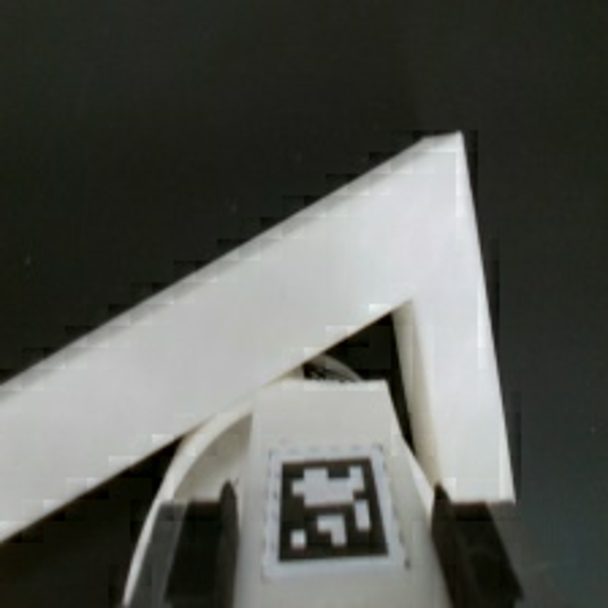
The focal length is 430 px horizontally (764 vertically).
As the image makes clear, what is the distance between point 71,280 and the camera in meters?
0.138

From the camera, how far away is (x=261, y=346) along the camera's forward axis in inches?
4.52

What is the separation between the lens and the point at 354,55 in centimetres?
13.9

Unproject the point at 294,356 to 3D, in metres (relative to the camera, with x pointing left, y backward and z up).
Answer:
(0.004, -0.116, -0.009)

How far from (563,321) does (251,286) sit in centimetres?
11.5

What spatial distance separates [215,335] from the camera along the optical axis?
0.371 feet

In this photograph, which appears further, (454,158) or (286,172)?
(286,172)

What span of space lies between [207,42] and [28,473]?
8.5 cm

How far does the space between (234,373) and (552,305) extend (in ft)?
0.374

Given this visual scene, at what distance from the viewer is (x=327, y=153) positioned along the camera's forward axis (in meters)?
0.141

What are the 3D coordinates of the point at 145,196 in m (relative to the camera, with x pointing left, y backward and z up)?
(0.052, -0.137, 0.018)

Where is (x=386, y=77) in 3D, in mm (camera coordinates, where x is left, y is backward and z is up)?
(-26, -141, 41)

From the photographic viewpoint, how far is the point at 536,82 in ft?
0.477

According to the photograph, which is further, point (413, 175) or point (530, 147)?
point (530, 147)

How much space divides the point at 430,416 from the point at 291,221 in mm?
52

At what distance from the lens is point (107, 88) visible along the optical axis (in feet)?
0.437

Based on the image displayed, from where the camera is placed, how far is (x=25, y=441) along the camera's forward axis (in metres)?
0.110

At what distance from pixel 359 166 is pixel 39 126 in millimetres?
100

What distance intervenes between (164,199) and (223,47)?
1.31 inches

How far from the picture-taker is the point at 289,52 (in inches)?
5.39

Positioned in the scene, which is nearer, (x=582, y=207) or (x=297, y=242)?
(x=297, y=242)
